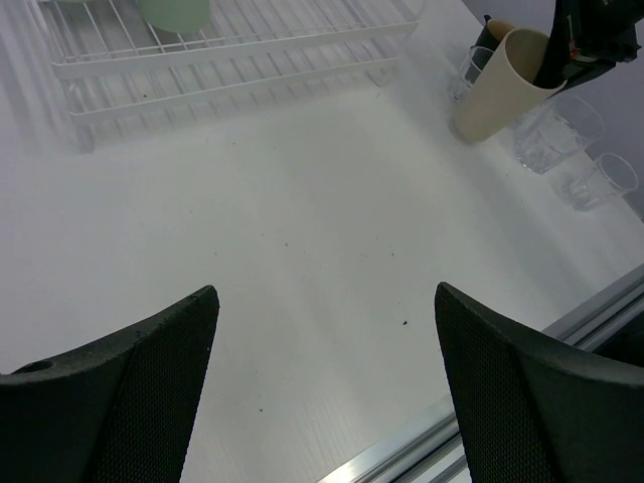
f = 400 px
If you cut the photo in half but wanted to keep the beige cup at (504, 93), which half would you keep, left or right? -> Right
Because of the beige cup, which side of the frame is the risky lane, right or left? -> Right
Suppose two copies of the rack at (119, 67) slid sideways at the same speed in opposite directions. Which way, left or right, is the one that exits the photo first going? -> Left
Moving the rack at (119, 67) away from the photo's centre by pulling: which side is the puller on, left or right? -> Left
